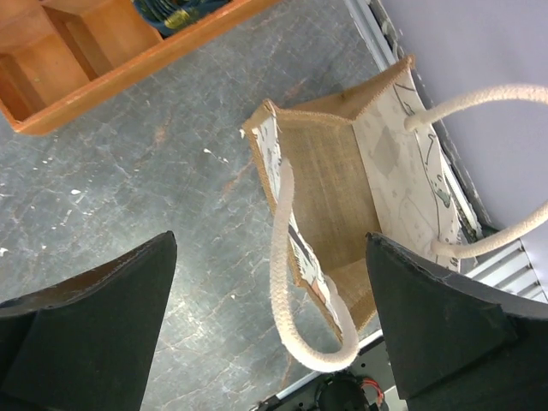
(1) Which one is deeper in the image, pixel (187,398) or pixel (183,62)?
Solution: Pixel (187,398)
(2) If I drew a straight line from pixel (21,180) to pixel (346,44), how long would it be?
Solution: About 16.2 in
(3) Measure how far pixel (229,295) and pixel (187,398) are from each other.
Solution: About 6.1 in
